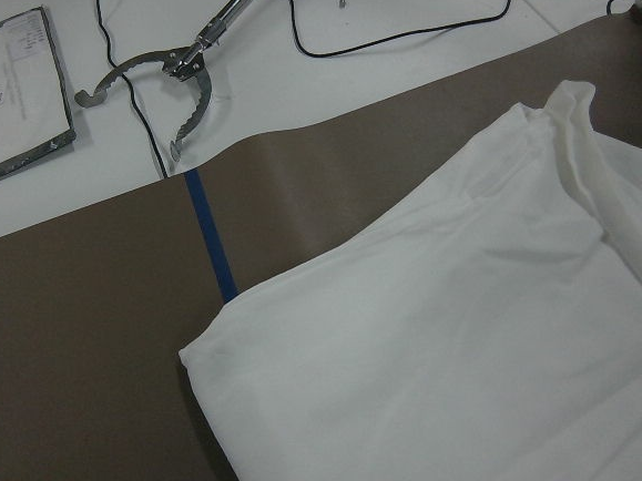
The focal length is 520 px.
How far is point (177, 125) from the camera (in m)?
0.544
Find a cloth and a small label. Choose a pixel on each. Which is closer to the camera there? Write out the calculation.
Cloth: at (460, 345), depth ≈ 28.6 cm
Small label: at (27, 38), depth ≈ 65.2 cm
Compare the depths: 28.6 < 65.2
Answer: cloth
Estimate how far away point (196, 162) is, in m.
0.515
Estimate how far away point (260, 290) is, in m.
0.305
